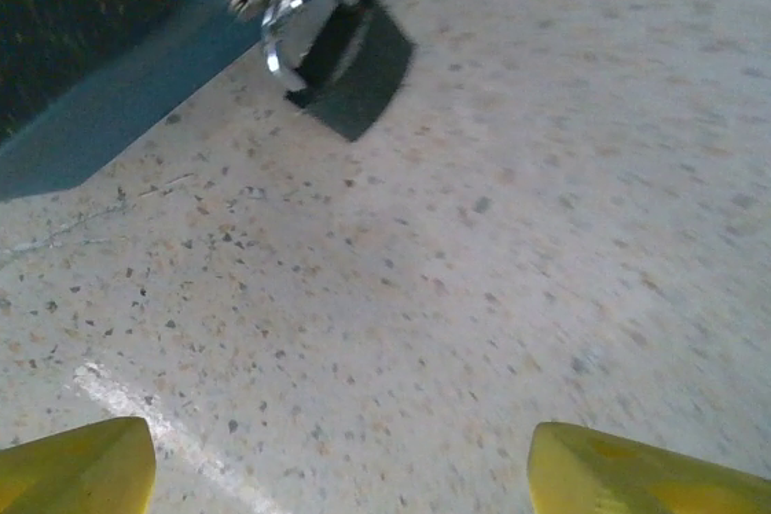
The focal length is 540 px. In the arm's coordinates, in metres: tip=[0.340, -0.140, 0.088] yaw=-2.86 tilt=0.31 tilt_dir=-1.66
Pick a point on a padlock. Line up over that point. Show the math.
Padlock: at (345, 51)
Where the gripper would land: (312, 320)
Gap right in the image ≈ 0.007 m
Gap up in the image ≈ 0.075 m
Image right, in the arm's axes = (cos(yaw), sin(yaw)) = (cos(-2.86), sin(-2.86)) = (-0.961, -0.278)
Image up, in the arm's axes = (-sin(yaw), cos(yaw)) = (0.278, -0.961)
Move = gap right · image right + gap up · image up = 0.007 · (-0.961, -0.278) + 0.075 · (0.278, -0.961) = (0.014, -0.074) m
New position = tip + move = (0.340, -0.140) + (0.014, -0.074) = (0.354, -0.214) m
Distance to move = √(0.014² + (-0.074)²) = 0.075 m
Already lined up (within 0.02 m)? 0.075 ≥ 0.02, so no
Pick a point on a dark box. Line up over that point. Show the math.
Dark box: at (44, 36)
Where the gripper would land: (312, 320)
Gap right in the image ≈ -0.044 m
Gap up in the image ≈ 0.069 m
Image right, in the arm's axes = (cos(yaw), sin(yaw)) = (cos(-2.86), sin(-2.86)) = (-0.961, -0.278)
Image up, in the arm's axes = (-sin(yaw), cos(yaw)) = (0.278, -0.961)
Move = gap right · image right + gap up · image up = -0.044 · (-0.961, -0.278) + 0.069 · (0.278, -0.961) = (0.061, -0.054) m
New position = tip + move = (0.340, -0.140) + (0.061, -0.054) = (0.401, -0.194) m
Distance to move = √(0.061² + (-0.054)²) = 0.081 m
Already lined up (within 0.02 m)? 0.081 ≥ 0.02, so no
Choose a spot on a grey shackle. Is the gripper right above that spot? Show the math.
Grey shackle: at (279, 10)
Where the gripper would land: (312, 320)
Gap right in the image ≈ -0.009 m
Gap up in the image ≈ 0.081 m
Image right, in the arm's axes = (cos(yaw), sin(yaw)) = (cos(-2.86), sin(-2.86)) = (-0.961, -0.278)
Image up, in the arm's axes = (-sin(yaw), cos(yaw)) = (0.278, -0.961)
Move = gap right · image right + gap up · image up = -0.009 · (-0.961, -0.278) + 0.081 · (0.278, -0.961) = (0.031, -0.075) m
New position = tip + move = (0.340, -0.140) + (0.031, -0.075) = (0.371, -0.215) m
Distance to move = √(0.031² + (-0.075)²) = 0.081 m
Lined up (within 0.02 m)? 0.081 ≥ 0.02, so no
